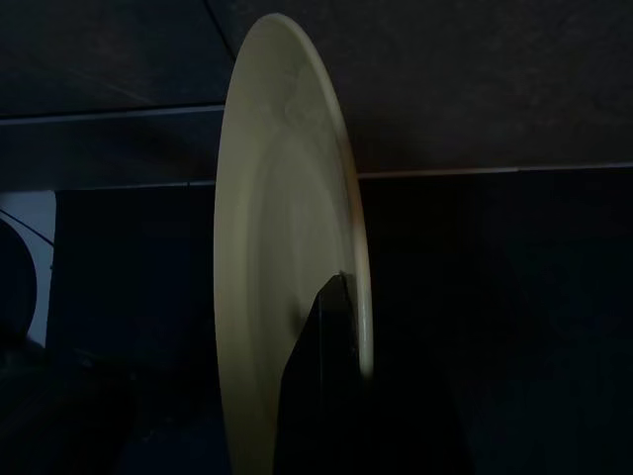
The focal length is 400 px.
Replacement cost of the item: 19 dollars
<question>I'd like the distance from the camera to the spot at column 247, row 277.</question>
<answer>22.2 cm</answer>
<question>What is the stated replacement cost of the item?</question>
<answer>The stated replacement cost is 19 dollars.</answer>
<question>Depth to the spot at column 270, row 333, please.</question>
<answer>20.4 cm</answer>
<question>Camera-wise, the yellow plate seen at column 286, row 257 or the spot at column 501, row 132, which is closer?</question>
<answer>The yellow plate seen at column 286, row 257</answer>
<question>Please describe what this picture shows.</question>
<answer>The picture shows a dimly lit scene in which a pale, cream-coloured plate is seen tilted nearly edge-on, with a dark gripper finger at its lower rim and dark surfaces behind it.</answer>
